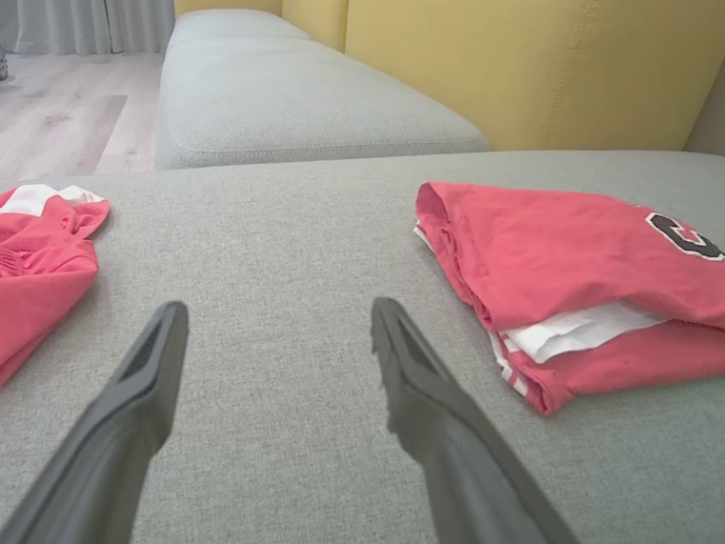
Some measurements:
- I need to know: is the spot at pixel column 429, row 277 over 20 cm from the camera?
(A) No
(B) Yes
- B
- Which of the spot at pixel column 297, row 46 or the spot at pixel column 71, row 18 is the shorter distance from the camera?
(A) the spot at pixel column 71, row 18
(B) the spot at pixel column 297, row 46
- B
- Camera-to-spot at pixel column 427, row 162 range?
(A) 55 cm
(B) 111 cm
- A
